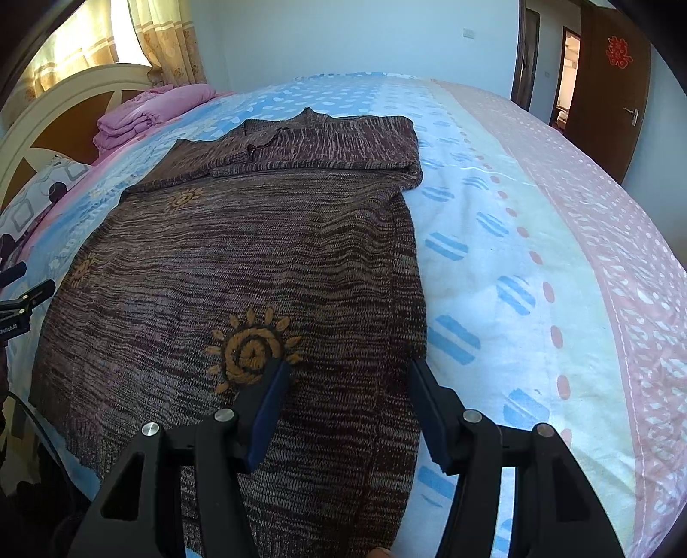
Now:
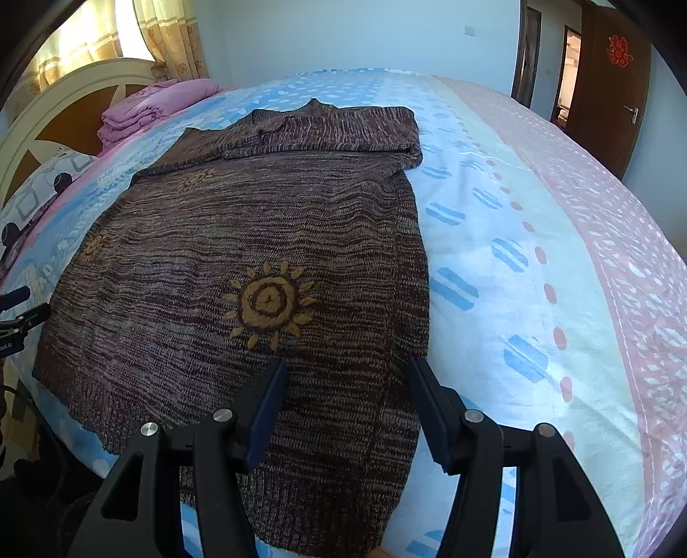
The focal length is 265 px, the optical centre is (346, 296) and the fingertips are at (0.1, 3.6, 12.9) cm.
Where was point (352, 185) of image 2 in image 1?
[344, 214]
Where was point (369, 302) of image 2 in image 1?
[359, 361]
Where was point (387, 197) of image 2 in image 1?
[383, 227]
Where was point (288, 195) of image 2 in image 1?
[275, 224]
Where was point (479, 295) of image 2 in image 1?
[481, 346]
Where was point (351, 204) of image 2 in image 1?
[343, 238]
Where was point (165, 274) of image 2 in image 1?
[148, 316]
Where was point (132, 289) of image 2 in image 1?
[118, 328]
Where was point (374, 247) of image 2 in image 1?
[366, 293]
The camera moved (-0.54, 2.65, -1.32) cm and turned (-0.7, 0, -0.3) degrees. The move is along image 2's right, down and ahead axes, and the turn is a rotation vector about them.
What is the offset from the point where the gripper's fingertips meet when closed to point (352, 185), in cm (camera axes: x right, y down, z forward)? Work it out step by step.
Match in image 1: (344, 214)
Lens distortion: too large to triangulate
Estimated depth ≈ 19.6 cm
Right of the camera ≈ 0.4 cm
Down from the camera ≈ -8.7 cm
Offset = (right, down, depth) − fingertips = (0.4, -8.7, 19.6) − (0.1, 3.6, 12.9) = (0.3, -12.3, 6.7) cm
If I closed now, would that point be between the fingertips? no
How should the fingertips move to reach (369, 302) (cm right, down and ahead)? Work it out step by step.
Match in image 1: (359, 361)
Lens distortion: small
Without the rotation = (359, 361) rotated by (0.7, 0, 0.3) degrees = (359, 358)
Disparity in y = 358 − 302 = 56 px
Pixels from centre = 358 − 296 = 62 px
Depth = (focal length × move down − pixels from centre × move ahead) / disparity = (265 × 2.65 − 62 × (-1.32)) / 56 = (702.25 − (-81.84)) / 56 = 784.09 / 56 = 14.0 cm
Right of the camera = (x − centre x) × depth / focal length = (369 − 346) × 14.0 / 265 = 1.2 cm
Down from the camera = (y − centre y) × depth / focal length = (302 − 296) × 14.0 / 265 = 0.3 cm
Offset = (right, down, depth) − fingertips = (1.2, 0.3, 14.0) − (0.1, 3.6, 12.9) = (1.1, -3.3, 1.1) cm
If I closed now, would that point be between the fingertips? no
